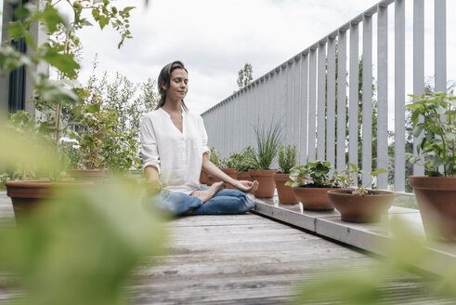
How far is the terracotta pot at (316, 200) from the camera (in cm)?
218.9
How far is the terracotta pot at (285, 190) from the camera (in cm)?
268.6
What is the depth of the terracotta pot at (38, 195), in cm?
128.6
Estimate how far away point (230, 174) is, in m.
3.822
